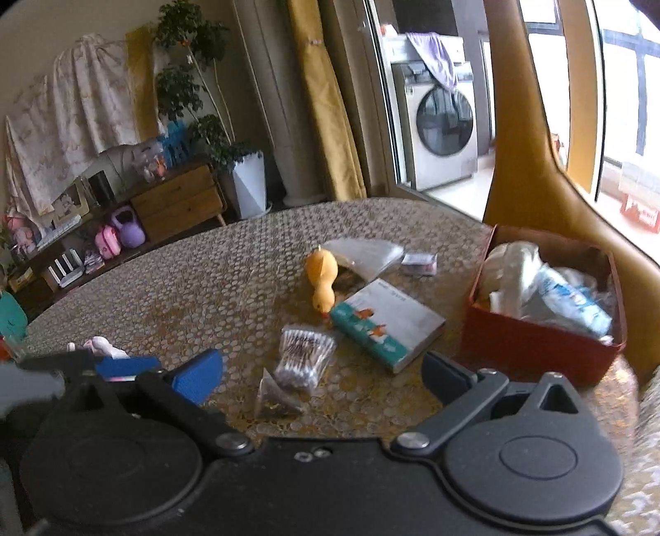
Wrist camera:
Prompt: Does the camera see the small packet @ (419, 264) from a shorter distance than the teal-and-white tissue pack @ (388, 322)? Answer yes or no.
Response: no

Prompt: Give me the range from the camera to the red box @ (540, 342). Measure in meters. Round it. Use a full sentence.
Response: The distance from the camera to the red box @ (540, 342) is 0.2m.

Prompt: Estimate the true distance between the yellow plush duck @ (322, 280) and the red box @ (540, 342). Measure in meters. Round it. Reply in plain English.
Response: Straight-line distance, the yellow plush duck @ (322, 280) to the red box @ (540, 342): 0.3m.

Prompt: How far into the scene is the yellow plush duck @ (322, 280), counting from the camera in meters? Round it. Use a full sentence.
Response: The distance between the lens and the yellow plush duck @ (322, 280) is 0.4m.

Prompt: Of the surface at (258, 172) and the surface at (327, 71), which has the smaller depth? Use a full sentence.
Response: The nearer to the camera, of the surface at (258, 172) and the surface at (327, 71), is the surface at (327, 71).

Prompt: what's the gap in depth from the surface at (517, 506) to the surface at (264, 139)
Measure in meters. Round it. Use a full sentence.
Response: The surface at (264, 139) is farther from the camera than the surface at (517, 506) by 1.7m.

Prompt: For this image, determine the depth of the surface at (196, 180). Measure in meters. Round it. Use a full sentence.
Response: The distance from the camera to the surface at (196, 180) is 1.6m.

